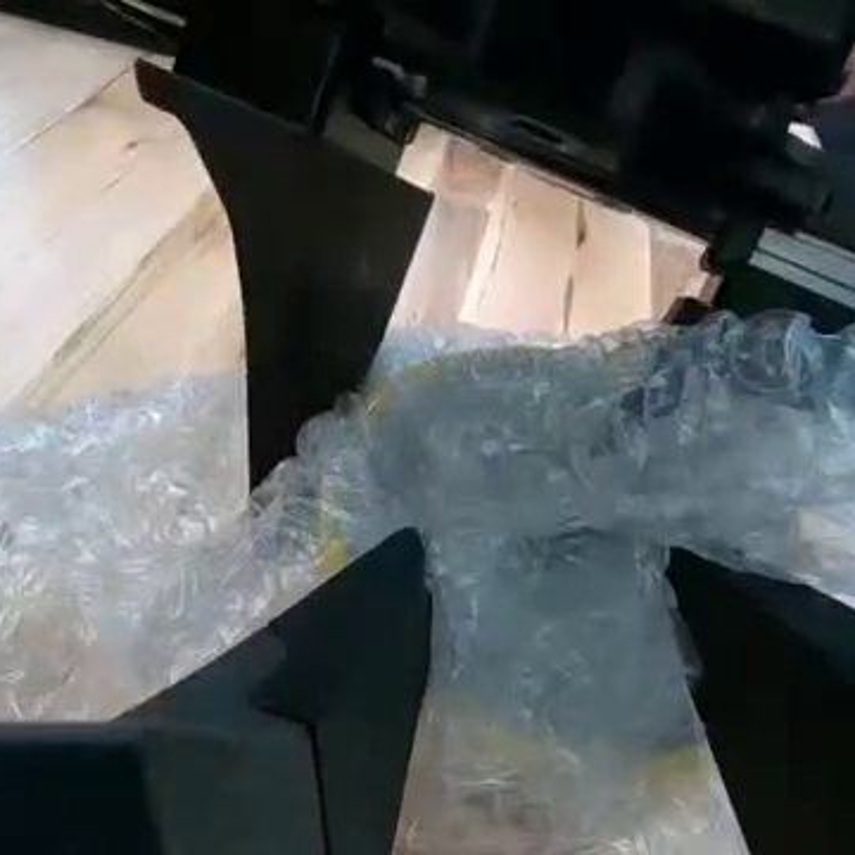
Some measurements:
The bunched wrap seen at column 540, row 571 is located 9 millimeters from the end effector's fingertips.
